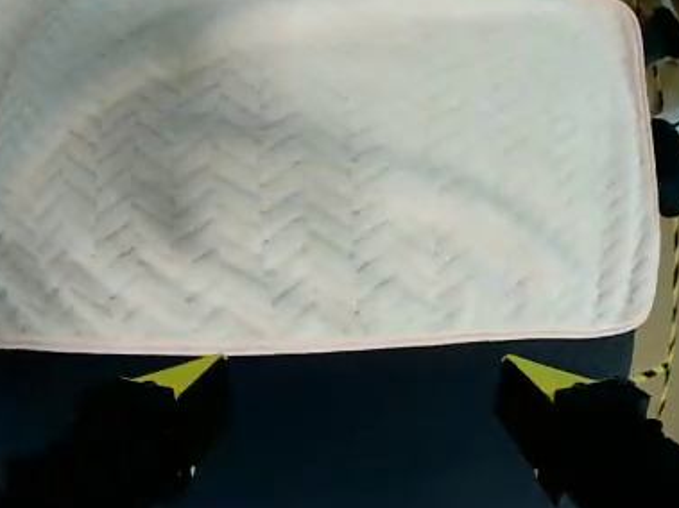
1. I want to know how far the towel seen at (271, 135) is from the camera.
Around 8.4 in.
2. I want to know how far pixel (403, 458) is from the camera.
Around 9.0 in.
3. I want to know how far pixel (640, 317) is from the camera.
Around 9.7 in.
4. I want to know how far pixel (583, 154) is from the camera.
Around 9.6 in.
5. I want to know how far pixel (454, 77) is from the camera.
Around 9.0 in.
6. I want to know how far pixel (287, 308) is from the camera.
Around 8.4 in.
